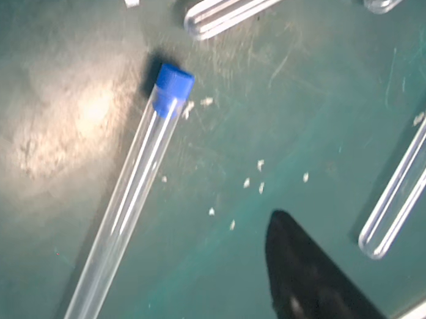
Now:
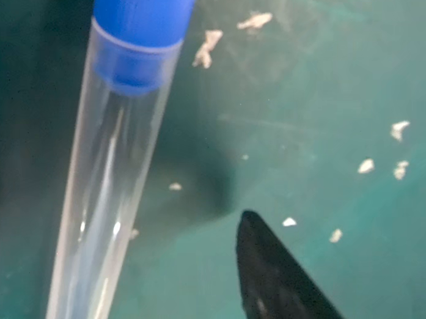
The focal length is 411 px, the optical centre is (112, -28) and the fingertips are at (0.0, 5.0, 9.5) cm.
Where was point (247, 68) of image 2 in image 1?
[202, 122]
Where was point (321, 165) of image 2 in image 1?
[227, 181]
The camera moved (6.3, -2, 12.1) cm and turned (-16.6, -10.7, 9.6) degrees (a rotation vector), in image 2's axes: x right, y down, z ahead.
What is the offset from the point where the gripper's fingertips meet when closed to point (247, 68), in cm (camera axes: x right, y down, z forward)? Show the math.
In image 1: (202, 122)
Lens distortion: small, but non-square pixels can throw off triangulation
Depth ~ 8.6 cm
Right of the camera = (x - centre x) * depth / focal length = (247 - 112) * 8.6 / 411 = 2.8 cm
Down from the camera = (y - centre y) * depth / focal length = (68 - (-28)) * 8.6 / 411 = 2.0 cm
From the fingertips = (right, down, depth) - fingertips = (2.8, 2.0, 8.6) - (0.0, 5.0, 9.5) = (2.8, -3.0, -0.9) cm
Between the fingers? no
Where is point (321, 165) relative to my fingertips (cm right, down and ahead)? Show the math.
In image 1: (227, 181)
Lens distortion: small, but non-square pixels can throw off triangulation
Depth ~ 10.2 cm
Right of the camera ~ 5.2 cm
Down from the camera ~ 4.5 cm
From the fingertips = (right, down, depth) - fingertips = (5.2, 4.5, 10.2) - (0.0, 5.0, 9.5) = (5.2, -0.5, 0.7) cm
Between the fingers? no
